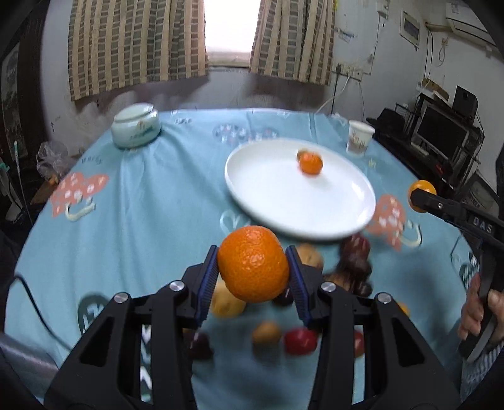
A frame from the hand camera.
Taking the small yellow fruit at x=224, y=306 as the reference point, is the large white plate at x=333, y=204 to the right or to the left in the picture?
Right.
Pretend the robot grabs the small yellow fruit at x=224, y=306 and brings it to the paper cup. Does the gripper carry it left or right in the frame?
Right.
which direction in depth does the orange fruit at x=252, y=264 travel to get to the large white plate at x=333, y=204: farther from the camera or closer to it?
Farther.
